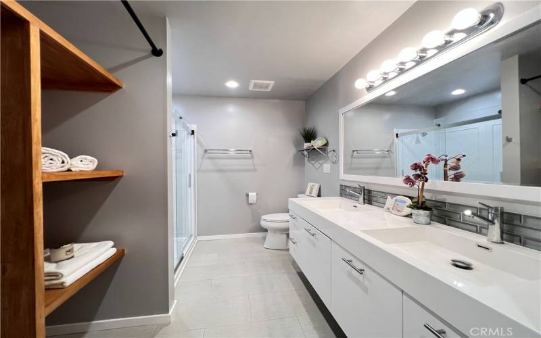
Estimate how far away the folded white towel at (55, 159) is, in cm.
103.9
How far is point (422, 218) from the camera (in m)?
1.237
